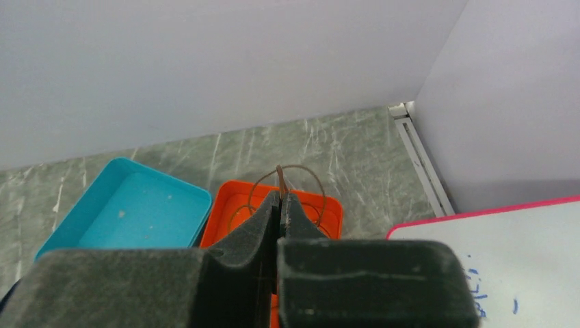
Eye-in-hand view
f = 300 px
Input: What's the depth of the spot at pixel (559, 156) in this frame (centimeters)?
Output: 32.0 centimeters
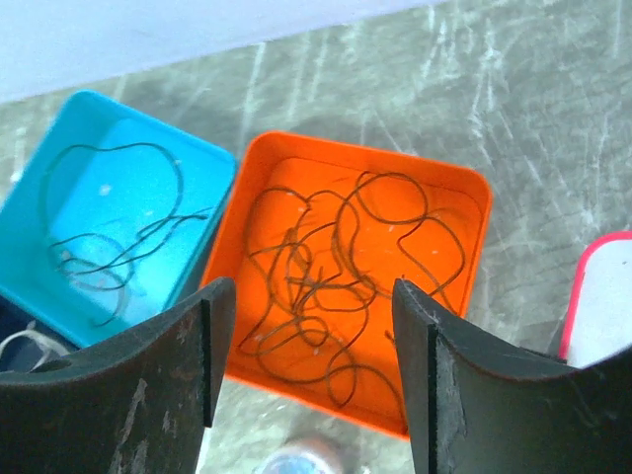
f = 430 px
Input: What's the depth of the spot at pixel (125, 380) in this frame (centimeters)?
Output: 7.1 centimeters
